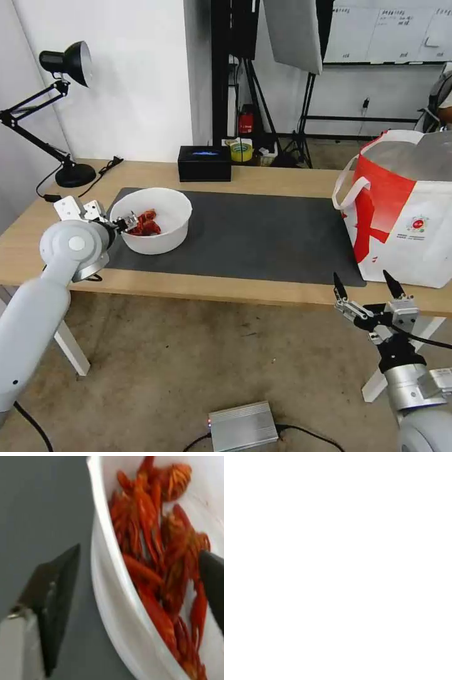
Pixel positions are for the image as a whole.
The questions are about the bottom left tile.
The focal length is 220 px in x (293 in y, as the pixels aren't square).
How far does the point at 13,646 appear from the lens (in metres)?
0.07

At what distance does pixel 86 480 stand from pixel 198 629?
15.2cm

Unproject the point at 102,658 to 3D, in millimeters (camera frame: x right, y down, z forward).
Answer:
(-7, 53, 173)

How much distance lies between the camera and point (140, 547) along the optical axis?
0.18 metres

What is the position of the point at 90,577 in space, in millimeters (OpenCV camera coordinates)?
(-18, 6, 190)

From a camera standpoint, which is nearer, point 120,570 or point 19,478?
point 120,570

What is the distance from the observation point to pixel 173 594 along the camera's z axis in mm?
172

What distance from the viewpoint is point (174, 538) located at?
0.605 feet

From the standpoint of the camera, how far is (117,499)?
18.8cm

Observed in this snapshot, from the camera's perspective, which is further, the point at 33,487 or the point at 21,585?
the point at 33,487

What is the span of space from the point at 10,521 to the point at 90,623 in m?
0.09

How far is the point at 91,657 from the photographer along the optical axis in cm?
17.0

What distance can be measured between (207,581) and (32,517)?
14.8cm

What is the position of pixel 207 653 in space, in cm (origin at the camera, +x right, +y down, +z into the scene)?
(8.9, 6.0, 20.1)

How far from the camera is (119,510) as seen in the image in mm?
184

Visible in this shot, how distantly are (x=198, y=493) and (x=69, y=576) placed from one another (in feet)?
0.65

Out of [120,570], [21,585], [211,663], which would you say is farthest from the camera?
[211,663]

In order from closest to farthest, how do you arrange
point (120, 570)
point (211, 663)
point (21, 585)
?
point (120, 570), point (21, 585), point (211, 663)

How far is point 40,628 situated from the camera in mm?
84

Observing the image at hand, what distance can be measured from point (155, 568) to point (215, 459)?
0.404 ft

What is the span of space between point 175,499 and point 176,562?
0.07 meters

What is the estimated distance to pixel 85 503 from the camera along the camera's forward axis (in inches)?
8.45
